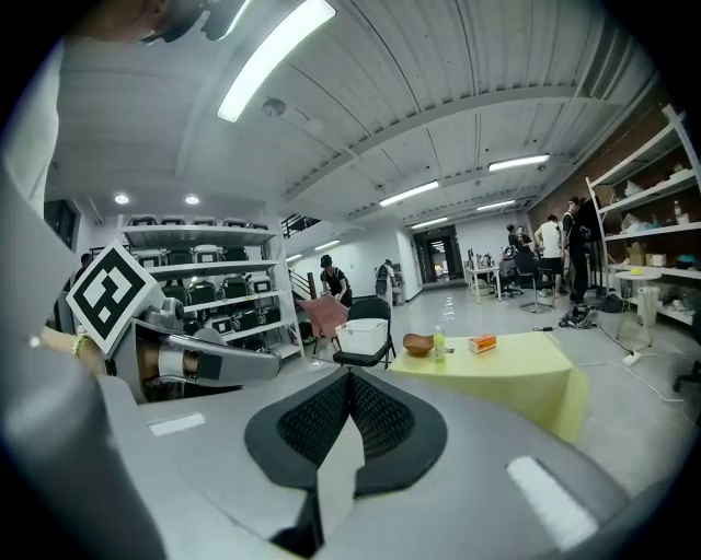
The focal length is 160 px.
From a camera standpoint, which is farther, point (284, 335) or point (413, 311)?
point (413, 311)

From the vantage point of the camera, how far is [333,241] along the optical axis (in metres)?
5.472

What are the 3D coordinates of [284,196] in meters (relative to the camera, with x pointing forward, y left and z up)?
(2.805, 1.275, 1.699)

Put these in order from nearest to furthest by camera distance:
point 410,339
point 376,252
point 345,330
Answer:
1. point 410,339
2. point 345,330
3. point 376,252

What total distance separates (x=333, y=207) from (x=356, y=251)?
195.5 cm

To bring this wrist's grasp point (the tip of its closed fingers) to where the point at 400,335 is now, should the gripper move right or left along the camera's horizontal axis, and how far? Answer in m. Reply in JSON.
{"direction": "right", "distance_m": 0.786}

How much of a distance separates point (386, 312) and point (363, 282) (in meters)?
4.171

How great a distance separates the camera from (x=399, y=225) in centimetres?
507.2

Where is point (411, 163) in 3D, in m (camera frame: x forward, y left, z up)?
(2.459, -1.066, 2.171)

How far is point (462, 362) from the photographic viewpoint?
0.761 m

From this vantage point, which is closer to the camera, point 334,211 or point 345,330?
point 345,330

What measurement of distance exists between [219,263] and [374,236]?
4422 mm

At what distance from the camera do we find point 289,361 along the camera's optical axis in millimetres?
2160

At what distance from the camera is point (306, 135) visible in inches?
63.33

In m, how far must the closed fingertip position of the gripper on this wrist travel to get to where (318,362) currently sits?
2.173

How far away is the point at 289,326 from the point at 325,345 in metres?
0.666

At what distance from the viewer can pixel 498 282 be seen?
9.416 feet

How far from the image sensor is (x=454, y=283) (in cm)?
536.1

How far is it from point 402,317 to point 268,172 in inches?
145.71

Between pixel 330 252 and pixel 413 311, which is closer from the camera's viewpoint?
pixel 413 311

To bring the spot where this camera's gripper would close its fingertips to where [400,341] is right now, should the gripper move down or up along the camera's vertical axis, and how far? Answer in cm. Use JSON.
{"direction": "down", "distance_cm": 76.3}

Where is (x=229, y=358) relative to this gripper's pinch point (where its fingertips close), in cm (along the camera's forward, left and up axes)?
(0.6, 9.4, -0.8)

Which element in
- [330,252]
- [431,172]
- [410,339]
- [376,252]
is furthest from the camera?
[330,252]

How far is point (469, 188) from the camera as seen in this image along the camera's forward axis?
11.265 ft

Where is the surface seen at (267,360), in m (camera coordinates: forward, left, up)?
(0.140, 0.079, -0.072)

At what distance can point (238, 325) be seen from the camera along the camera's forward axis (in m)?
1.653

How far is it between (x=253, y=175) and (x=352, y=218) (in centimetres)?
277.4
